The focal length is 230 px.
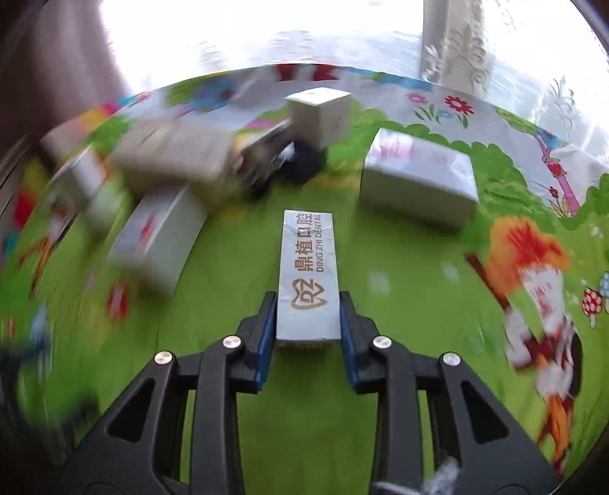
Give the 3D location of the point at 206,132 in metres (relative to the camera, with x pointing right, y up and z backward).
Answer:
(-0.078, 0.083, -0.157)

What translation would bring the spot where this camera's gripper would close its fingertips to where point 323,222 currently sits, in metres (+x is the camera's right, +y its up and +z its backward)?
(0.009, 0.046, -0.008)

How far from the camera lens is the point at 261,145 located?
0.610 feet

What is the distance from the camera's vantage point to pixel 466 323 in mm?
111

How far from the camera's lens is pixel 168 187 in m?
0.15

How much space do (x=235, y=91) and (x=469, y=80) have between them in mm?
371

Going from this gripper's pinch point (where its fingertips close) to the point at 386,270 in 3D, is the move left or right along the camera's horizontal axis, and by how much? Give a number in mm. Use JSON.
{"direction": "right", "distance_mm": 49}

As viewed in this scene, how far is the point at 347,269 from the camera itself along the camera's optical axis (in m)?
0.14

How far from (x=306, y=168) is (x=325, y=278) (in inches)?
4.41

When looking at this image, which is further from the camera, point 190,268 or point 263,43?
point 263,43

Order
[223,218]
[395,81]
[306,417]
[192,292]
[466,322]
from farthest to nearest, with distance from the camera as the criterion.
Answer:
1. [395,81]
2. [223,218]
3. [192,292]
4. [466,322]
5. [306,417]

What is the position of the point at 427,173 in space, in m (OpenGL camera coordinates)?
(0.086, 0.047, -0.146)

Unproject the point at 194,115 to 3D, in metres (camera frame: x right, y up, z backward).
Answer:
(-0.193, 0.214, -0.331)

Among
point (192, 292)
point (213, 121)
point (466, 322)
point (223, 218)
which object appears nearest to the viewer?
point (466, 322)

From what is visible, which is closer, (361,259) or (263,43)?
(361,259)

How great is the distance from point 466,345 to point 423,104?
0.28 meters

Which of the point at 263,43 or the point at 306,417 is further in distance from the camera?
the point at 263,43

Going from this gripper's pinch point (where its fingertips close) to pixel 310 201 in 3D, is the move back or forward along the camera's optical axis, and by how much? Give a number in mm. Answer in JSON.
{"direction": "forward", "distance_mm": 56}

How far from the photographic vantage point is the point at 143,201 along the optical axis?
0.15 m

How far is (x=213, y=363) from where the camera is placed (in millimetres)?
63

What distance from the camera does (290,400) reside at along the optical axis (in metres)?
0.10

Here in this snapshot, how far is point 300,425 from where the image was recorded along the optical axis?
0.09 m

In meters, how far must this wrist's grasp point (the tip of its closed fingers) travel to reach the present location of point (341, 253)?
0.04

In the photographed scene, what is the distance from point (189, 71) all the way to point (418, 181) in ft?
1.60

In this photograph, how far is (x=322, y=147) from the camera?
18.3 cm

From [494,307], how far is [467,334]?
0.03 m

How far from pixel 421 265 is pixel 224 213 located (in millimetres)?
156
